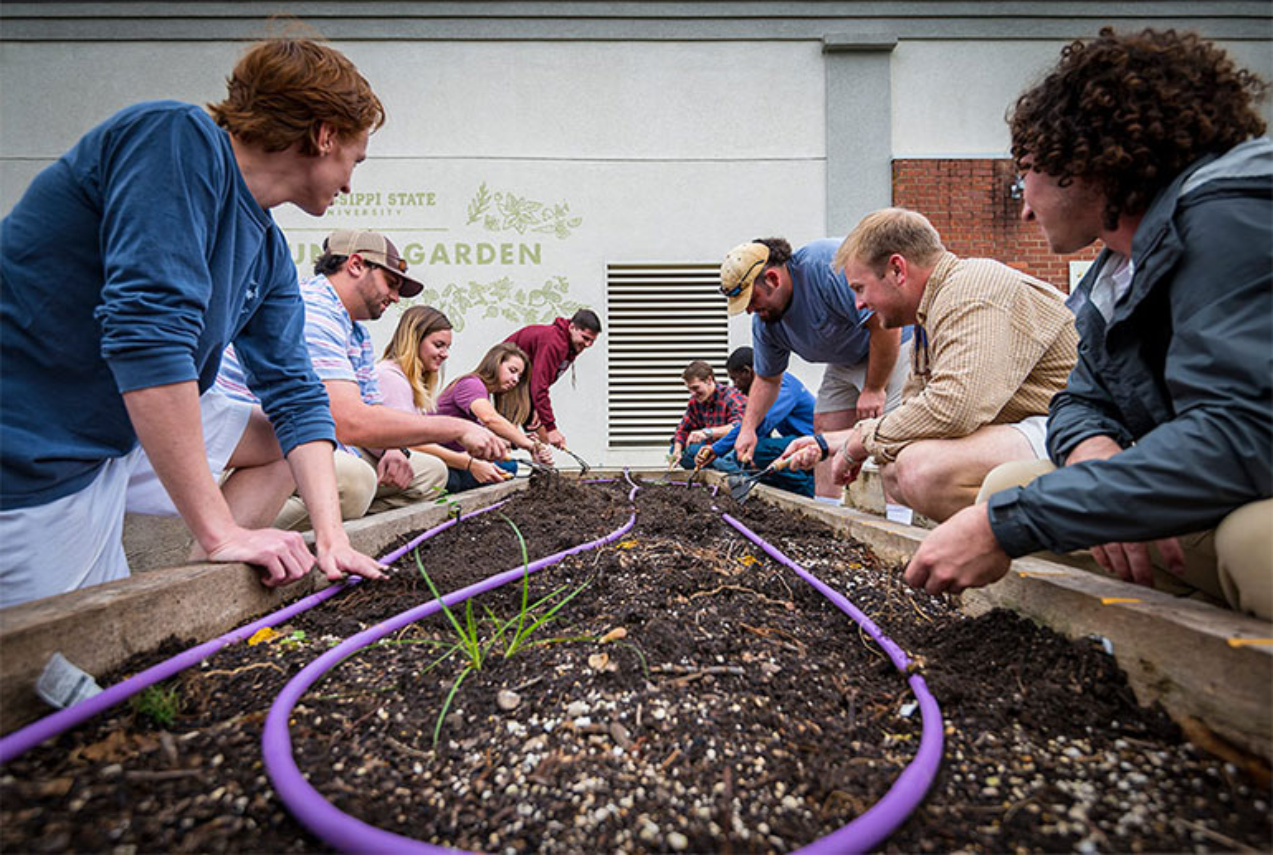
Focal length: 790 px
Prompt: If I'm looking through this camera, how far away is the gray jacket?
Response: About 994 millimeters.

